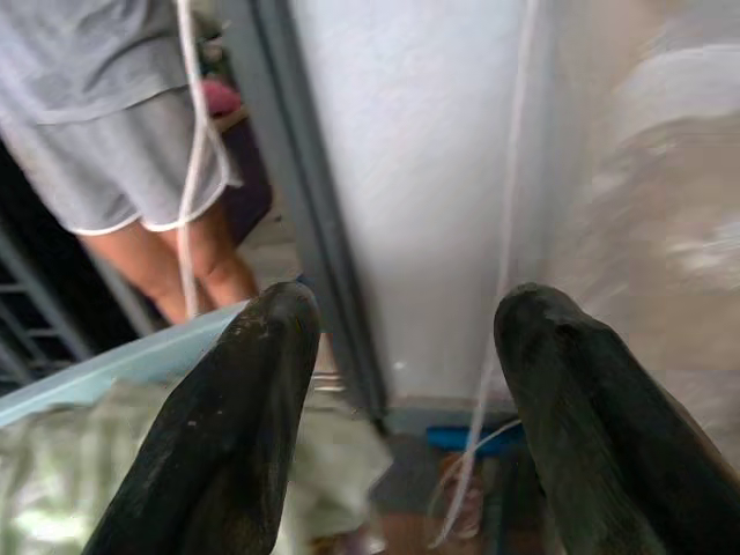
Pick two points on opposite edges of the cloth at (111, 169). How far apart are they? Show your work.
Physical size: about 27.7 cm
Opposite edges: (31, 184), (188, 156)
Size in pixels = sqrt((188 - 31)^2 + (184 - 156)^2) = 159 px
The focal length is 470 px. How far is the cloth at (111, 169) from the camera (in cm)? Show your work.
Depth = focal length * physical size / size in pixels = 470 * 27.7 / 159 = 81.9 cm
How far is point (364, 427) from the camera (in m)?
0.316
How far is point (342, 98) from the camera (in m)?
0.699
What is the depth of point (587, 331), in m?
0.074
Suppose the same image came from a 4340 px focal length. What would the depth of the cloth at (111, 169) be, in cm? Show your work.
Depth = focal length * physical size / size in pixels = 4340 * 27.7 / 159 = 756.1 cm
